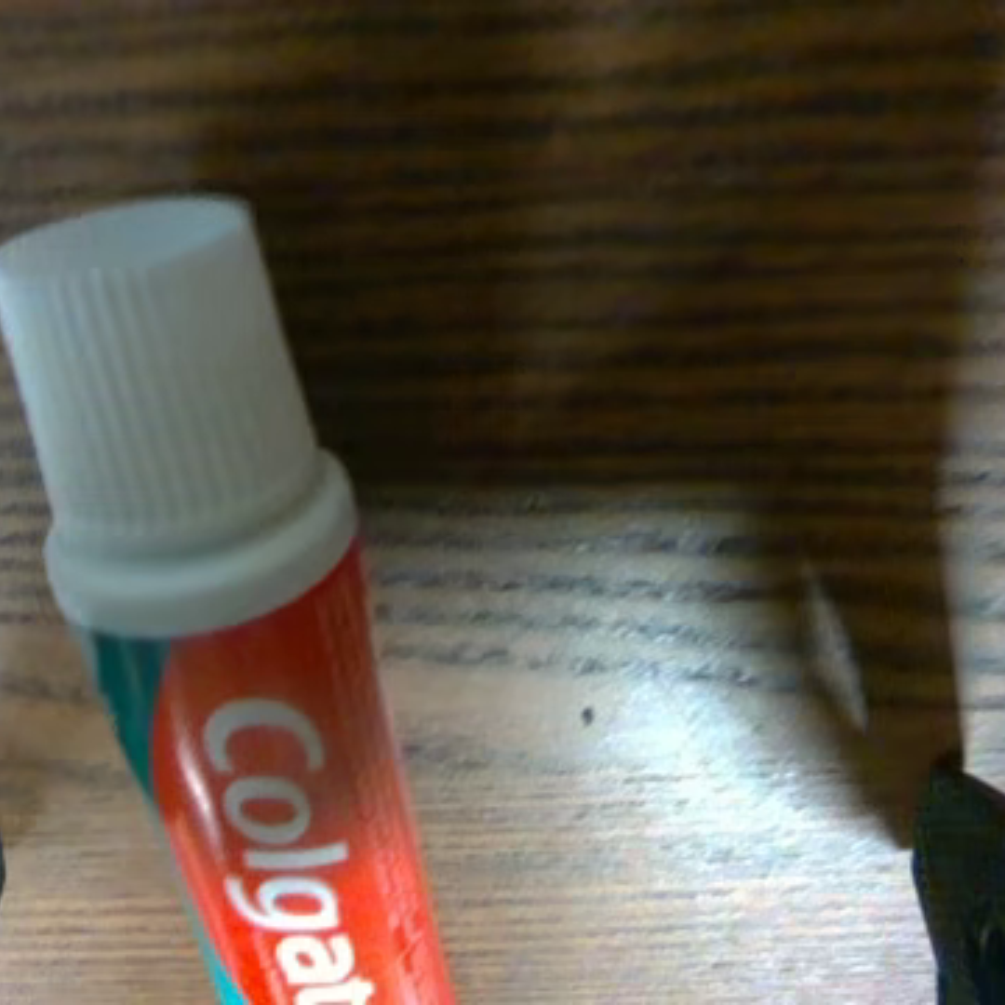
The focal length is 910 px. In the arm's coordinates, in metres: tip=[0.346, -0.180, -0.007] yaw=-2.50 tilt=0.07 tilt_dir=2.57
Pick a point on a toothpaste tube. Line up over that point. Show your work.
Toothpaste tube: pixel (205, 573)
Where the gripper would land: (428, 832)
Gap right in the picture ≈ -0.015 m
Gap up in the picture ≈ 0.044 m
Picture right, in the arm's axes = (cos(yaw), sin(yaw)) = (cos(-2.50), sin(-2.50)) = (-0.801, -0.598)
Picture up, in the arm's axes = (-sin(yaw), cos(yaw)) = (0.598, -0.801)
Move = gap right × picture right + gap up × picture up = -0.015 × (-0.801, -0.598) + 0.044 × (0.598, -0.801) = (0.038, -0.026) m
Target = tip + move = (0.346, -0.180) + (0.038, -0.026) = (0.384, -0.206) m
Distance to move = √(0.038² + (-0.026)²) = 0.046 m
Lined up to begin with (within 0.02 m)? 0.046 ≥ 0.02, so no
